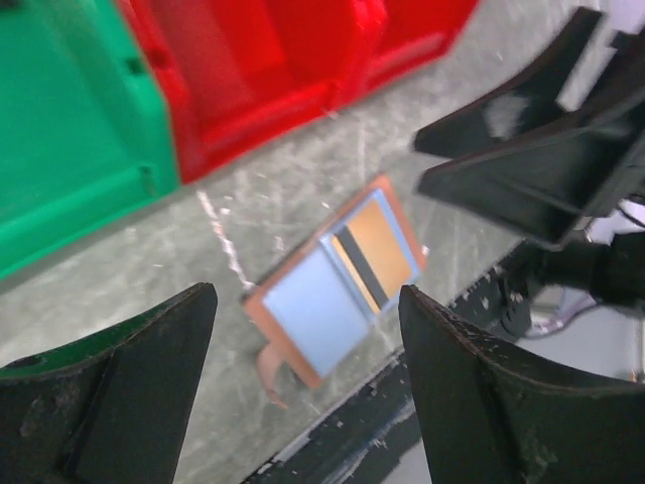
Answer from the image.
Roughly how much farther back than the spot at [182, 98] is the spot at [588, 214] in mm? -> 34 millimetres
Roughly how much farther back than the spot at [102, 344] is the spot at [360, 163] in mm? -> 235 millimetres
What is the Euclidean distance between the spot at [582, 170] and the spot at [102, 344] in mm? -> 215 millimetres
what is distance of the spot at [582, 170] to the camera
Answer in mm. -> 193 millimetres
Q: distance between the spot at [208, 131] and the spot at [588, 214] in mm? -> 197 millimetres
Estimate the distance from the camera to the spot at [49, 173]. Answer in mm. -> 203 millimetres
